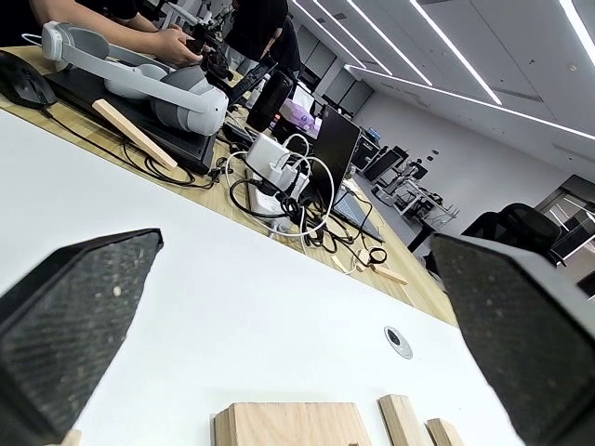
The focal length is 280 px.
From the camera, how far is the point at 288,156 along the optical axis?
57.4cm

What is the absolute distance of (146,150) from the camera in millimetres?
421

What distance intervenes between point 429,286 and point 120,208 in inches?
33.21

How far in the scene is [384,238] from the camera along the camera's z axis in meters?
1.00

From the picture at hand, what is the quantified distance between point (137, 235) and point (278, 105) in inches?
42.17

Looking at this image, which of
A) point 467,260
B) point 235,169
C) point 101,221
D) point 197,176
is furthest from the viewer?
point 235,169

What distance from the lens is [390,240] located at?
1.02m

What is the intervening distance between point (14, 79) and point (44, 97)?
0.03m

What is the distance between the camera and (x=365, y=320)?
0.45 meters

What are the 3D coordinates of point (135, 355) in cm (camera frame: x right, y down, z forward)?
(-11.8, 9.3, 20.7)

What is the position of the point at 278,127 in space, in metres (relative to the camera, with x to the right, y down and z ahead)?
(-0.072, -0.424, 1.167)

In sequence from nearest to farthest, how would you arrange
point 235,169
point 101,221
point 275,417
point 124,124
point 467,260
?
point 467,260, point 275,417, point 101,221, point 124,124, point 235,169

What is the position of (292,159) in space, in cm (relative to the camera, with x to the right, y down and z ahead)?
(-0.7, -15.2, 60.3)

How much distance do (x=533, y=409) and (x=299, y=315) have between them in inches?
12.58

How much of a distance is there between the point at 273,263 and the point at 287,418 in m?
0.22

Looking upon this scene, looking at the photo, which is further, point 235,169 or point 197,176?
point 235,169

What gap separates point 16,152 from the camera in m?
0.27

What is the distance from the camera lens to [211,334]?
0.851 feet

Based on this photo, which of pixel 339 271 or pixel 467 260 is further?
pixel 339 271

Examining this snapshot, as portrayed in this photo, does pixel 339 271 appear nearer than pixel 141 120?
No

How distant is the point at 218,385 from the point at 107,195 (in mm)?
233

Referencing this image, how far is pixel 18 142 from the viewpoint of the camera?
0.932 ft

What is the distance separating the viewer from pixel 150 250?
0.08 metres
